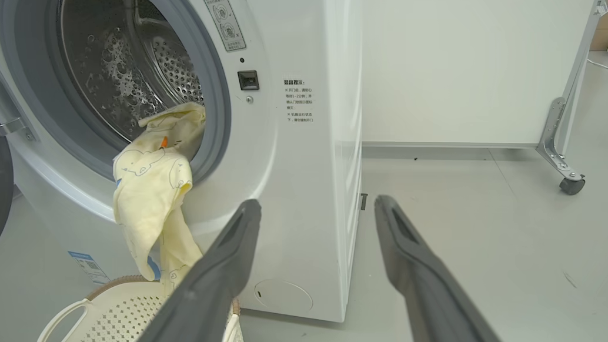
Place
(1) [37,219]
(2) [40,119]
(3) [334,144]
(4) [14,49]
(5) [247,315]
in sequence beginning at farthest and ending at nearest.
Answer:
(1) [37,219], (5) [247,315], (2) [40,119], (4) [14,49], (3) [334,144]

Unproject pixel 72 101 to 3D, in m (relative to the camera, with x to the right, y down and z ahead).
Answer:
(-0.374, -0.113, 0.477)

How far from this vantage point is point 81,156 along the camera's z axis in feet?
1.558

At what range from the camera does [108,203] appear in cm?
52.3

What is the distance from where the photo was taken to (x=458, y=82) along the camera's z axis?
0.853 meters

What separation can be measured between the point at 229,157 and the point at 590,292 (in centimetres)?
75.6

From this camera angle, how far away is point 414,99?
35.68 inches

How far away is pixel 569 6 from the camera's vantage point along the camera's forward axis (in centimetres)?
68.9

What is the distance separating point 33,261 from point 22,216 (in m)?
0.288

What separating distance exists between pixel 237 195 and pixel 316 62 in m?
0.238

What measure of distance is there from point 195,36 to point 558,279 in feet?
2.662

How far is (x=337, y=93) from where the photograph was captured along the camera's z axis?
1.054 ft

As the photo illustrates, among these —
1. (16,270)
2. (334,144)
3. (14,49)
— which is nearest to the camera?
(334,144)

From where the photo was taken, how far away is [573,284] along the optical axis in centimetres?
57.0

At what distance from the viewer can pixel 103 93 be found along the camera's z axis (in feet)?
1.757

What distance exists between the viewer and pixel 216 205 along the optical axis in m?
0.462

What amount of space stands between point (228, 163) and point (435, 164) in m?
0.801

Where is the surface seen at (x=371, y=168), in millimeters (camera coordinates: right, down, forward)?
(236, -10, 1000)

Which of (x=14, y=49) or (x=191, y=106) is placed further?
(x=191, y=106)

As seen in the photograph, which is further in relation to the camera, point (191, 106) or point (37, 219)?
point (37, 219)

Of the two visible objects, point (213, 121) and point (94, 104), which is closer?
point (213, 121)

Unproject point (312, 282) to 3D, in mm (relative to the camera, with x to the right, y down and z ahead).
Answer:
(15, 185, 483)

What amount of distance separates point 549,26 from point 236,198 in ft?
3.026
